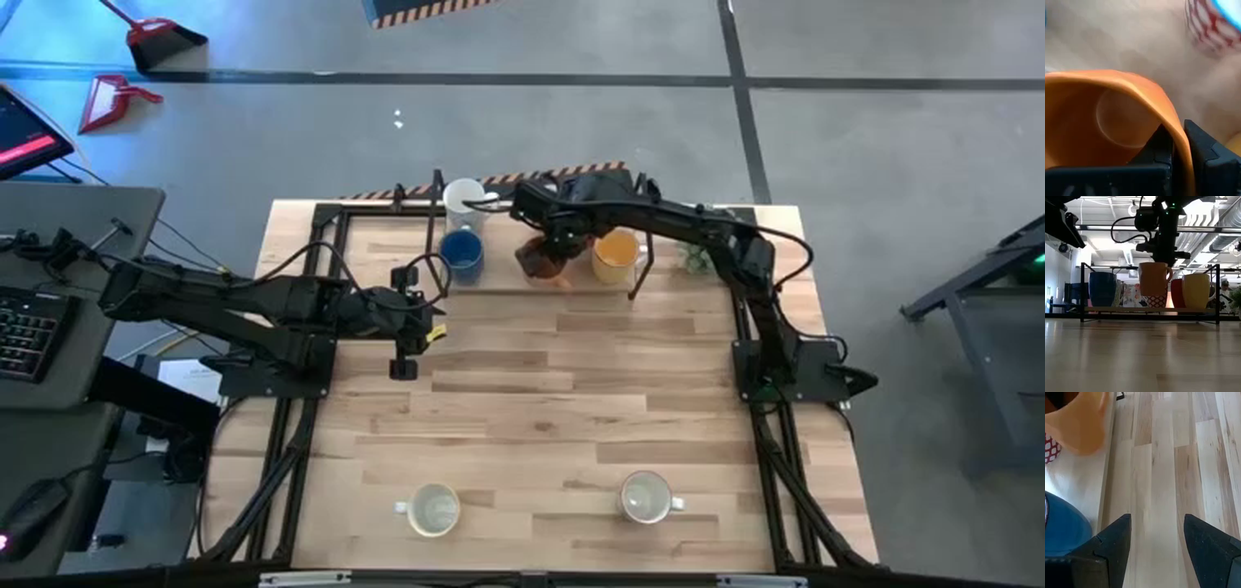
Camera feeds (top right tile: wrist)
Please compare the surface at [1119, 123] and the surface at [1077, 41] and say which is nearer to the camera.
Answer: the surface at [1119, 123]
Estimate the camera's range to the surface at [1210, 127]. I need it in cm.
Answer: 19.8 cm
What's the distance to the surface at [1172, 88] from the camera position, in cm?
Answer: 19.7 cm
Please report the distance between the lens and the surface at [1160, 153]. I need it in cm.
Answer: 6.6 cm
